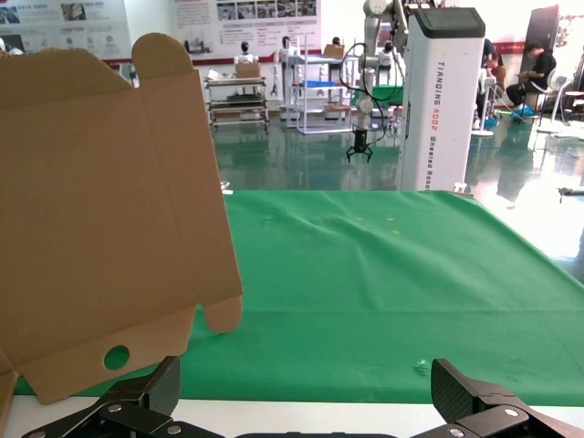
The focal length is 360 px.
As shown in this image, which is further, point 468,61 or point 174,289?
point 468,61

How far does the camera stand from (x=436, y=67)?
160.1 cm

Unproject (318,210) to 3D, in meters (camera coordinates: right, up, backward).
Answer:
(0.048, 0.022, -0.719)

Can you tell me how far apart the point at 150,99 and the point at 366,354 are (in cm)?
30.4

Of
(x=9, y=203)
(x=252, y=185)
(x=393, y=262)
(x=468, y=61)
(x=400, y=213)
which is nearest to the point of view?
(x=9, y=203)

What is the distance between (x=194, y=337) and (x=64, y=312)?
4.94 inches

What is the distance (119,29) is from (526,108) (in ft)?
18.540

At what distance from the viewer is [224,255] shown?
13.88 inches

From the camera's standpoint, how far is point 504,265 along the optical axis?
1.746ft

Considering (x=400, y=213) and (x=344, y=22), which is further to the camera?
(x=344, y=22)

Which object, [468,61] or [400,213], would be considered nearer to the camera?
[400,213]

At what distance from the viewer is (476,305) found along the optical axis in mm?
437

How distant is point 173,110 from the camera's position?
0.947 ft

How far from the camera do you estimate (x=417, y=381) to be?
32.3 cm

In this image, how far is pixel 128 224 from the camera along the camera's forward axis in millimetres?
304

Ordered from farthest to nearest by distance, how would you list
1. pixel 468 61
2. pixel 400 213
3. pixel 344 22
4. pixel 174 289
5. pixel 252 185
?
1. pixel 344 22
2. pixel 252 185
3. pixel 468 61
4. pixel 400 213
5. pixel 174 289

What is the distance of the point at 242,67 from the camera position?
4375 mm

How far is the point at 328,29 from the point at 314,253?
5101 mm

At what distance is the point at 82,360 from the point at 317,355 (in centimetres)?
21.4

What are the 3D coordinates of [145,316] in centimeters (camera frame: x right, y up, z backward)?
(-14.1, -9.1, -33.9)

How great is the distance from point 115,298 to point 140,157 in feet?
0.427

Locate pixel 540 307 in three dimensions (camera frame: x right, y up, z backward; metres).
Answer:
(0.304, -0.106, -0.435)

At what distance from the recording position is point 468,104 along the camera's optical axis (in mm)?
1659
